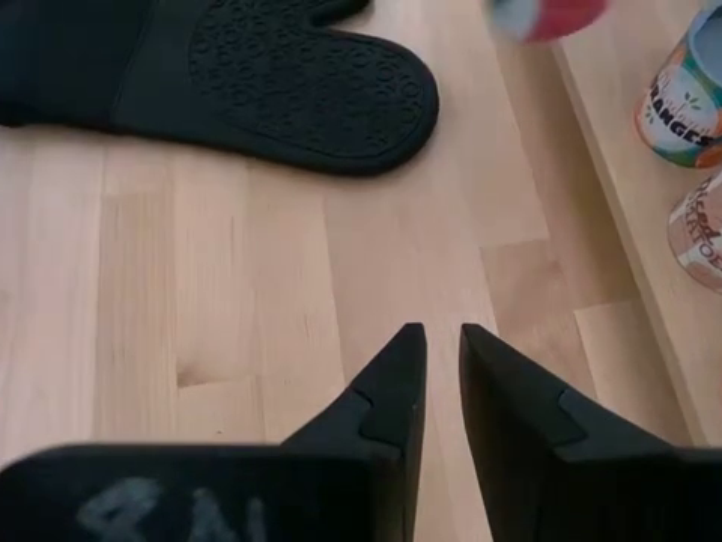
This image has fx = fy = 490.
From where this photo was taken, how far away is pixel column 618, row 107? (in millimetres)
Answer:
~280 millimetres
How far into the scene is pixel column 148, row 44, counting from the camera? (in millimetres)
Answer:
~351 millimetres
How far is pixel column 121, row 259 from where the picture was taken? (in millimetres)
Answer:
~311 millimetres
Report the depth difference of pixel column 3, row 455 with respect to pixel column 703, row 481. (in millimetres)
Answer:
~239 millimetres
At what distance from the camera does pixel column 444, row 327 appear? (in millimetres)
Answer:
~284 millimetres
